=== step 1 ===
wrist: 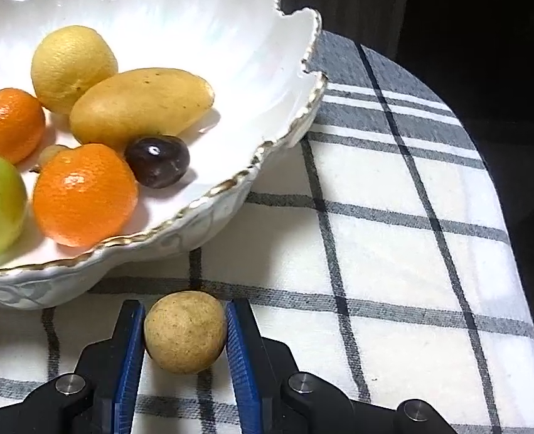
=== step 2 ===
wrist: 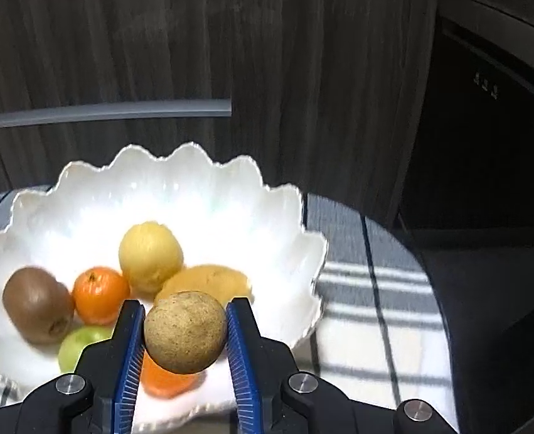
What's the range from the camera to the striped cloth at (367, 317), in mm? Approximately 318mm
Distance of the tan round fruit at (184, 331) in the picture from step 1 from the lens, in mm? Approximately 100mm
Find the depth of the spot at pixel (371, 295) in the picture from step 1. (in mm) Approximately 165mm
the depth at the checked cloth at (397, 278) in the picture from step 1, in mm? Approximately 170mm
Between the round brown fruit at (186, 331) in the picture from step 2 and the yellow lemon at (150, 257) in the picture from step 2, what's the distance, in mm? Approximately 198mm
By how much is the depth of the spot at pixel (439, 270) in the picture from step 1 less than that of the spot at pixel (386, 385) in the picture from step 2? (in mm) 95mm
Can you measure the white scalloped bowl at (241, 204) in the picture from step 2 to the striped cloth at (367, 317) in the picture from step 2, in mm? Approximately 153mm
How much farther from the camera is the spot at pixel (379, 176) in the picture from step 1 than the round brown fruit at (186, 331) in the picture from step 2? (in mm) 110mm
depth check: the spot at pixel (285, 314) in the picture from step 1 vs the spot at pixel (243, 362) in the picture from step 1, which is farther The spot at pixel (285, 314) in the picture from step 1
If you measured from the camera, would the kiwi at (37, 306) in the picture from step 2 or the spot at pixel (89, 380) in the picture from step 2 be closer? The spot at pixel (89, 380) in the picture from step 2
